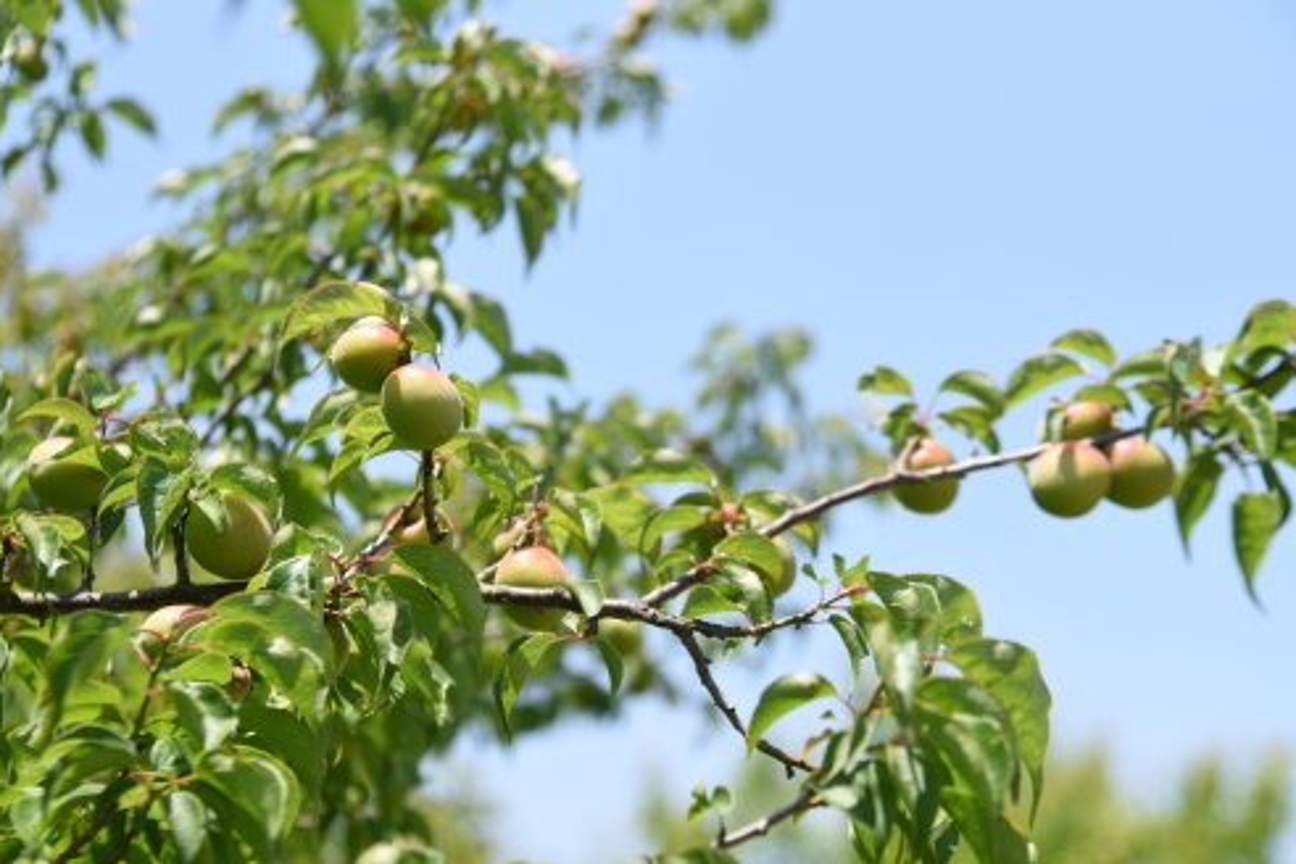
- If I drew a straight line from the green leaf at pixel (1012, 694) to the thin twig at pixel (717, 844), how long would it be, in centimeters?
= 11.6
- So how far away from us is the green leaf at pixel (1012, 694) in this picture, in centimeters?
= 80.6
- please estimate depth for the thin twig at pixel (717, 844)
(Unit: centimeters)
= 79.8
